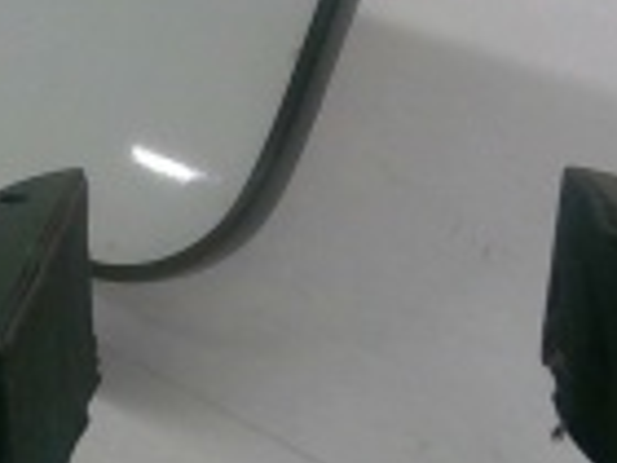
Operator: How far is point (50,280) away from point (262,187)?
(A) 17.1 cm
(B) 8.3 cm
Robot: (B)
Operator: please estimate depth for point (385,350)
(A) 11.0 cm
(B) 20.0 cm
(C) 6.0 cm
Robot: (B)
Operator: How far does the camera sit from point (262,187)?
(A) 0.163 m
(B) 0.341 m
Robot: (A)
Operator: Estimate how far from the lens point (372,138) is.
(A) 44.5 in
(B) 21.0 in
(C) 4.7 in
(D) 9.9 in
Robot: (D)
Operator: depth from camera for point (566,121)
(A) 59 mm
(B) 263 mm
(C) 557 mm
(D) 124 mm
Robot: (B)
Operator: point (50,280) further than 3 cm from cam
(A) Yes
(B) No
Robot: (A)
